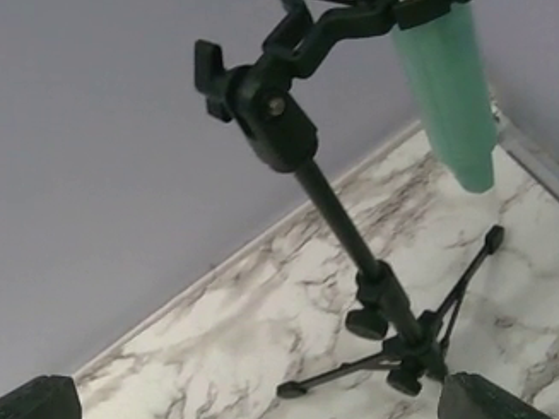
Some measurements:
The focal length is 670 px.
Input: Keeping the green microphone located at (438, 52) where it is, which way must the microphone stand located at (248, 94) be moved to reach it, right or left?
Output: Right.
Input: Would going 10 inches forward take the gripper's fingertips beyond the green microphone located at (438, 52)?
Output: Yes.
